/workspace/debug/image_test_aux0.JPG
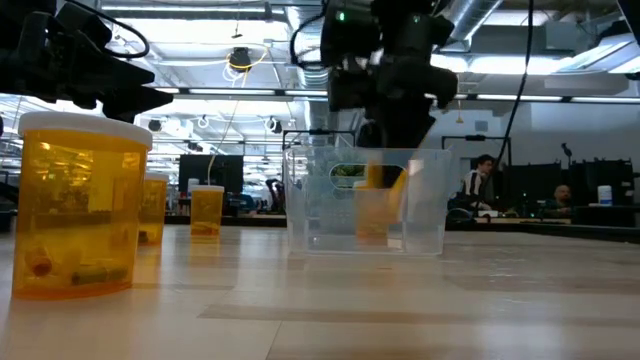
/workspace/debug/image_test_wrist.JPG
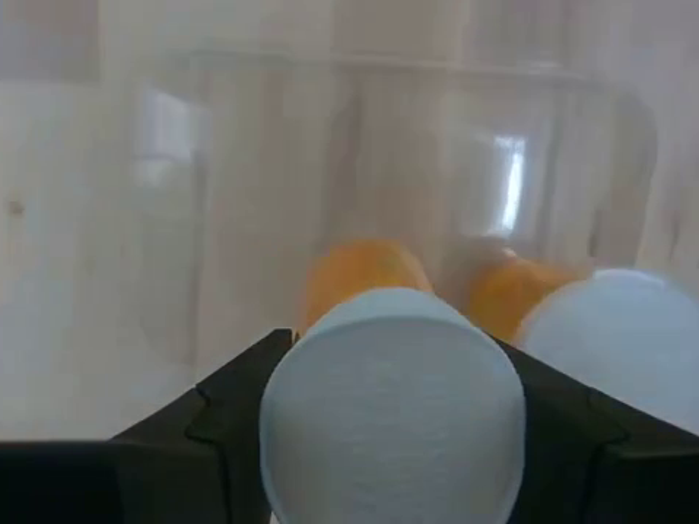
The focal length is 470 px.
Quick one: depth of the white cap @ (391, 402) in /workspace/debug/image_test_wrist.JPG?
Roughly 0.071 m

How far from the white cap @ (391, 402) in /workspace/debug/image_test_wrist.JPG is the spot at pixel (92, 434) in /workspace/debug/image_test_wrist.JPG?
Roughly 0.169 m

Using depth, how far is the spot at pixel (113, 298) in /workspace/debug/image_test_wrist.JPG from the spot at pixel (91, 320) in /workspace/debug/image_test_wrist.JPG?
Roughly 0.013 m

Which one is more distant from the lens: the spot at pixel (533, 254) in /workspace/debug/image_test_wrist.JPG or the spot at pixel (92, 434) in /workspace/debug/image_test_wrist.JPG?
The spot at pixel (92, 434) in /workspace/debug/image_test_wrist.JPG

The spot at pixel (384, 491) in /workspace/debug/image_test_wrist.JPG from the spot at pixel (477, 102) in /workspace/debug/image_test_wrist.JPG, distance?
Roughly 0.128 m

